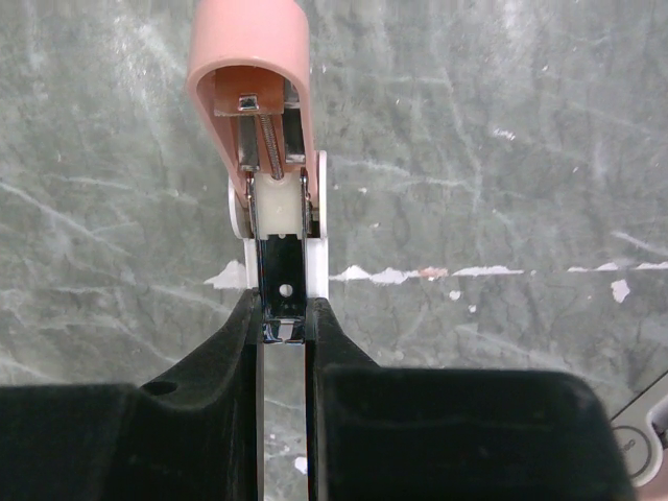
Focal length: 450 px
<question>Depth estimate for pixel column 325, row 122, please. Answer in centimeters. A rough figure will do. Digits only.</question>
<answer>15</answer>
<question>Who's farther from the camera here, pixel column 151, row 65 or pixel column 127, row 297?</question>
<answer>pixel column 127, row 297</answer>
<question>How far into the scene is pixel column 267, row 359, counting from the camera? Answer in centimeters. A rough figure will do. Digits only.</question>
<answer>18</answer>
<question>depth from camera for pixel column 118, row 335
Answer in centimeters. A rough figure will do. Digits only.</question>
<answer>17</answer>
